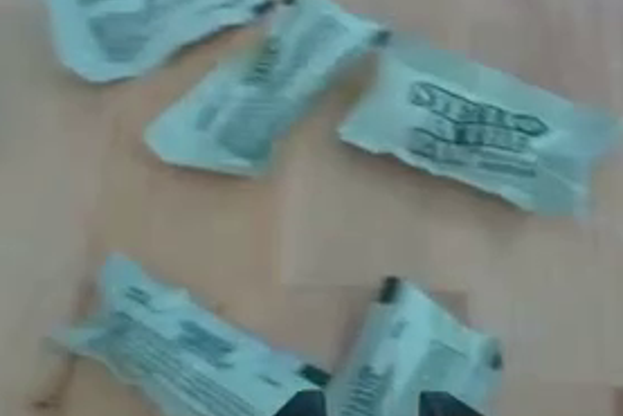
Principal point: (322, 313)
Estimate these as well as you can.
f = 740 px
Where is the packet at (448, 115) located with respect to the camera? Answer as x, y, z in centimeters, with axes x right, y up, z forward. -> (3.1, 4.4, 17.1)
